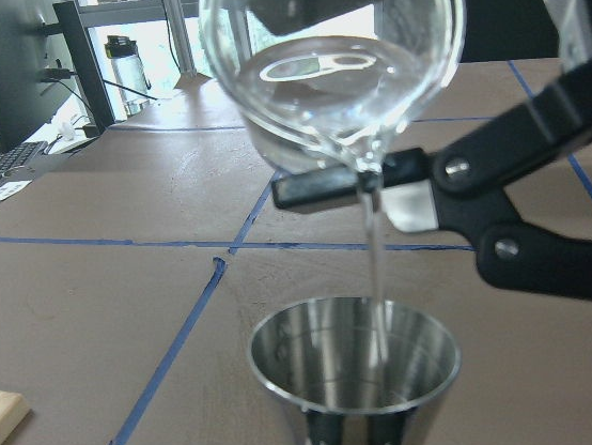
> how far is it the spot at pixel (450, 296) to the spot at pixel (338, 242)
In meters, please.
About 0.145 meters apart.
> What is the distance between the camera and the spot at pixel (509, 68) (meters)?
1.069 meters.
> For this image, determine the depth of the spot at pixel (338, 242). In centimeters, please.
Estimated at 54.2 centimeters.
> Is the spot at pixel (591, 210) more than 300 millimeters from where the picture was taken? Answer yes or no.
Yes
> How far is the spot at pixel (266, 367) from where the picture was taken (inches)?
The camera is 8.1 inches from the spot at pixel (266, 367).
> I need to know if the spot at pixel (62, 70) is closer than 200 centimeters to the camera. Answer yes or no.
Yes
